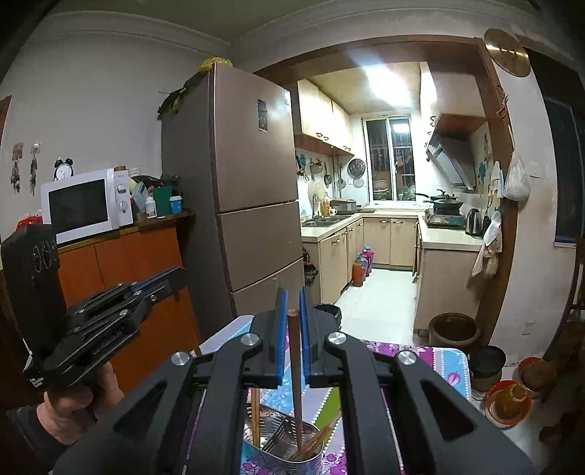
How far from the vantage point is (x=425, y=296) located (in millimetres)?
1403

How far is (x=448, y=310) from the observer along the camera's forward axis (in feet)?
4.339

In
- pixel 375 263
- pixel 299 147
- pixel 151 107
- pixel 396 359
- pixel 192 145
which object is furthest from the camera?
pixel 375 263

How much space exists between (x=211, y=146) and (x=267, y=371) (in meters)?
0.932

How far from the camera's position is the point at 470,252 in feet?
3.804

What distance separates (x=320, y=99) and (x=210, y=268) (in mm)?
2128

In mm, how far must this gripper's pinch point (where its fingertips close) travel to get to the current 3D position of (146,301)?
109

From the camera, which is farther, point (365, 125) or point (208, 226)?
point (365, 125)

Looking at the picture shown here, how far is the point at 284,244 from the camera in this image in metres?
1.214

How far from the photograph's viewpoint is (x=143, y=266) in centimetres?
80.7

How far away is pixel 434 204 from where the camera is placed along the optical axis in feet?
5.832

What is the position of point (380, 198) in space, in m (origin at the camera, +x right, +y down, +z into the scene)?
(1.348, -0.676, 3.282)

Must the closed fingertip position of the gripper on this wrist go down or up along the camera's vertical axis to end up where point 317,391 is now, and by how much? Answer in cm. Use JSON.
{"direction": "down", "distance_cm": 30.9}

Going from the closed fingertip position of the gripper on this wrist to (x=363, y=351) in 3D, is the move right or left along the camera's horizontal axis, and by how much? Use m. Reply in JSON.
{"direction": "right", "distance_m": 0.024}

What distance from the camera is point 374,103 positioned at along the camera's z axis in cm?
251.3

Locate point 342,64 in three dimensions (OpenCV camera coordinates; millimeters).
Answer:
(337, -1239, 1177)

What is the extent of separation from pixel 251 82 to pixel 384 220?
2452 mm

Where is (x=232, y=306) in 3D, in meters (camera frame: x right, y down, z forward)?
(-0.277, 0.292, 0.967)

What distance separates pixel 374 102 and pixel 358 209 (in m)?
1.576

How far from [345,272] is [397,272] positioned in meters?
0.965

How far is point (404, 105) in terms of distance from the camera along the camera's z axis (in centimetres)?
241.5

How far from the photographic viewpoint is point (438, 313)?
1375 millimetres

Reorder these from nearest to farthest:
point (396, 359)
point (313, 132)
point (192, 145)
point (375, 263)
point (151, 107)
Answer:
1. point (396, 359)
2. point (192, 145)
3. point (151, 107)
4. point (313, 132)
5. point (375, 263)

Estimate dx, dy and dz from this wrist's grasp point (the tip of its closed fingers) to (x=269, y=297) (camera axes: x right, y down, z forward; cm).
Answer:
(-12.5, 24.9, 100.3)

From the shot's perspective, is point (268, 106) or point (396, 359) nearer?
point (396, 359)

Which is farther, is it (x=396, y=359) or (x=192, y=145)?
(x=192, y=145)

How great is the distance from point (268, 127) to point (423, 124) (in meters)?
2.353
